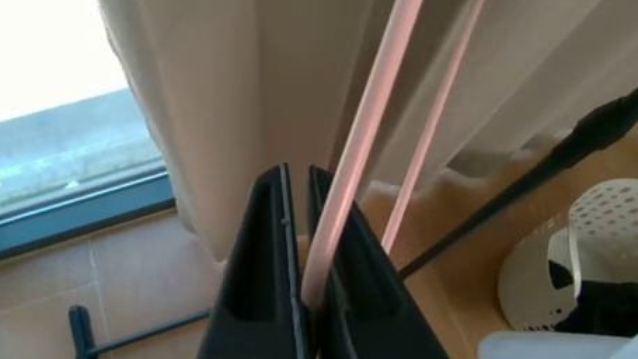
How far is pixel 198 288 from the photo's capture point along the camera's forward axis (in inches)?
43.92

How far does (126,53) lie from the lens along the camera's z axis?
17.73 inches

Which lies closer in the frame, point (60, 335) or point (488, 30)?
point (488, 30)

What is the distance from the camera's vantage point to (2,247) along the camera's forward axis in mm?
1035

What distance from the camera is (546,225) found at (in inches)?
43.85

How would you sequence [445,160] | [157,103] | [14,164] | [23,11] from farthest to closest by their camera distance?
[445,160]
[14,164]
[23,11]
[157,103]

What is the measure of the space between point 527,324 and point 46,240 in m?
1.18

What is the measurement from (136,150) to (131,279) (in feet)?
1.07

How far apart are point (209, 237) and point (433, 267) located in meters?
0.61

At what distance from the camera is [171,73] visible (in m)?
0.51

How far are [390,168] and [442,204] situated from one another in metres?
0.33

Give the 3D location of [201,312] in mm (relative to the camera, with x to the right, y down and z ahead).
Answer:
(-290, 324, 1079)

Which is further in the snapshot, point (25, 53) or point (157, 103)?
point (25, 53)

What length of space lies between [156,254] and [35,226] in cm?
30.9

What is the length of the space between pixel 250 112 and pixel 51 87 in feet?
1.42

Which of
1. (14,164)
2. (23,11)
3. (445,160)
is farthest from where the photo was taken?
(445,160)

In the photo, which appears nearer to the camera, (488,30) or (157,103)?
(157,103)

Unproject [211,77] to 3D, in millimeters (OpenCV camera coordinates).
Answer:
(-141, -131, 584)

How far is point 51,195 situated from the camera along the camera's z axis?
1.09 metres

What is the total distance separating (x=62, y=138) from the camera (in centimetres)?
96.5

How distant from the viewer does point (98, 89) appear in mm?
889

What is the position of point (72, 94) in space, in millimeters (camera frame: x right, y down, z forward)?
(-494, -171, 868)

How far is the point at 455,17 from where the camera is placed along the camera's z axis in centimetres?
56.2
